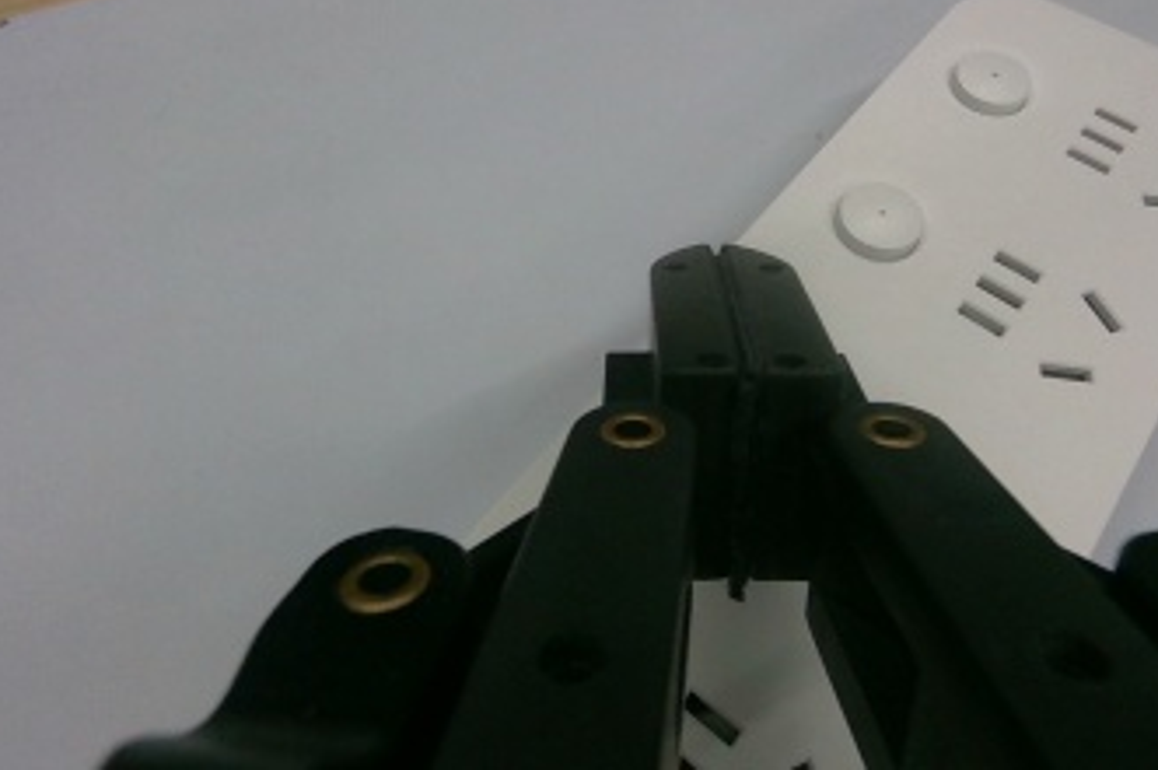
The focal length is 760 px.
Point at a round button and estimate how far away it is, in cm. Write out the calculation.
Position in the image: (879, 215)
Edges: (834, 222), (921, 222)
Size in pixels = 921 - 834 = 87 px
Physical size ~ 1.4 cm
Distance from the camera = focal length * physical size / size in pixels = 760 * 1.4 / 87 = 12.2 cm
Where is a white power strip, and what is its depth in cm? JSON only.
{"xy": [1009, 229], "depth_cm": 12.5}
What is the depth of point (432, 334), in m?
0.152
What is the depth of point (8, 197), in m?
0.167
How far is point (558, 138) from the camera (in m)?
0.178
